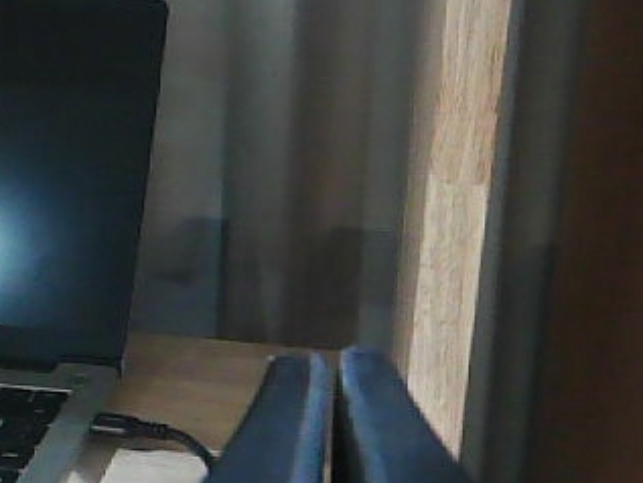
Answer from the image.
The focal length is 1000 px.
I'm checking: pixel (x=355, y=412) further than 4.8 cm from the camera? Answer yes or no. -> yes
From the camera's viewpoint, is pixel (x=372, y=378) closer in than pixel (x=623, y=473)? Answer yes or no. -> yes
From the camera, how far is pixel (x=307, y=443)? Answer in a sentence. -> Its depth is about 9.5 cm.
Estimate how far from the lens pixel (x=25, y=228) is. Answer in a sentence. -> That's 56.9 cm.
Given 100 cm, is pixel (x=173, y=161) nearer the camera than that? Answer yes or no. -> yes
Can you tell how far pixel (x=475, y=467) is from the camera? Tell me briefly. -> Close to 73.2 cm.
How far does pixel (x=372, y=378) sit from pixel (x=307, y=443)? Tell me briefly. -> Close to 1.6 cm.
